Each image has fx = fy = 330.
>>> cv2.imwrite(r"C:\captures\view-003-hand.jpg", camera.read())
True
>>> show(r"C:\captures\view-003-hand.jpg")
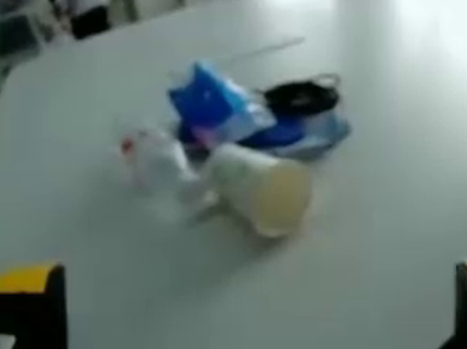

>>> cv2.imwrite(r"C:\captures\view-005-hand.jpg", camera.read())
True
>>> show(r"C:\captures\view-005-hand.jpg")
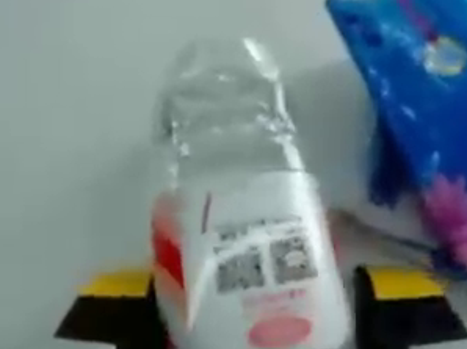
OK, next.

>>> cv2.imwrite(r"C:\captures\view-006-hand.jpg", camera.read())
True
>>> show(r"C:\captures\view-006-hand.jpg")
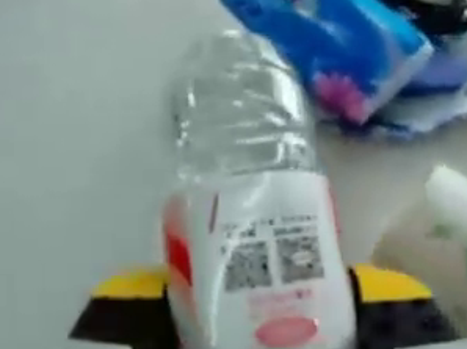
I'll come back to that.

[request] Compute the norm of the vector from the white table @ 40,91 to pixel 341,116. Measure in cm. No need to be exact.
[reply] 26 centimeters
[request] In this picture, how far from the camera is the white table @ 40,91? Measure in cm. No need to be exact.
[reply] 26 centimeters
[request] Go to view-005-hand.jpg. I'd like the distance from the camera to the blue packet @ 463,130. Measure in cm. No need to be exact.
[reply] 10 centimeters
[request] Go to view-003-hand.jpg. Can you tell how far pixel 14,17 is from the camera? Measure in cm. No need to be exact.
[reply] 166 centimeters
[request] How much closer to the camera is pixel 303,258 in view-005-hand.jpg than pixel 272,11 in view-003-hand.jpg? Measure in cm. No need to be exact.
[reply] 80 centimeters
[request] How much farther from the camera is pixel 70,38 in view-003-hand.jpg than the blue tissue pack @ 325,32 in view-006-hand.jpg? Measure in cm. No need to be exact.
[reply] 205 centimeters
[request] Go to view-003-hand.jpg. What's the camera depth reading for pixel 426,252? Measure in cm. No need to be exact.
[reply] 24 centimeters
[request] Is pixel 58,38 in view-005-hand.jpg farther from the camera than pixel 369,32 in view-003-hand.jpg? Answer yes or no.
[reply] no
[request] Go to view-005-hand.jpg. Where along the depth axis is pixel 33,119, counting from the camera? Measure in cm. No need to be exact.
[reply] 17 centimeters
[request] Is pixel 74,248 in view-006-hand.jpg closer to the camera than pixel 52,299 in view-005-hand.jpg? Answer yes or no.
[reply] no
